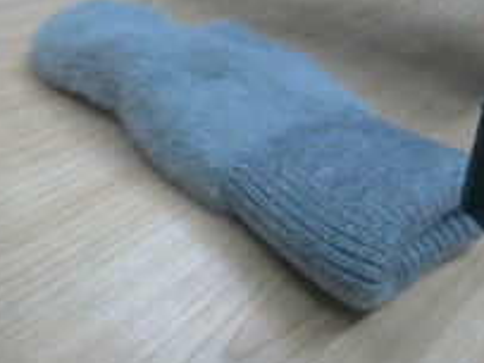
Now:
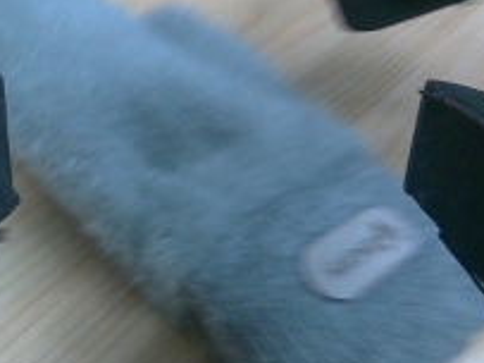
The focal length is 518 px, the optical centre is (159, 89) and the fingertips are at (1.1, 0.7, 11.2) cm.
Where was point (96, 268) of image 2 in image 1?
[152, 172]
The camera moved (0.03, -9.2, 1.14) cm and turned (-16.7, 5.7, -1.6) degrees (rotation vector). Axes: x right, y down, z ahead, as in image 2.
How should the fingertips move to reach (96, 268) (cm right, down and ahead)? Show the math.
Match in image 1: (152, 172)
Lens distortion: small
Without the rotation = (152, 172) rotated by (16.7, -5.7, 1.6) degrees = (100, 19)
Shift in y = 19 − 268 = -249 px
Pixels from centre = 19 − 89 = -70 px
Depth = (focal length × move down − pixels from centre × move ahead) / shift = (518 × (-9.2) − (-70) × 1.14) / (-249) = (-4765.6 − (-79.8)) / (-249) = -4685.8 / (-249) = 18.8 cm
Right of the camera = (x − centre x) × depth / focal length = (96 − 159) × 18.8 / 518 = -2.3 cm
Down from the camera = (y − centre y) × depth / focal length = (268 − 89) × 18.8 / 518 = 6.5 cm
From the fingertips = (right, down, depth) − fingertips = (-2.3, 6.5, 18.8) − (1.1, 0.7, 11.2) = (-3.4, 5.8, 7.6) cm
Would the fingertips close on that exact spot? no
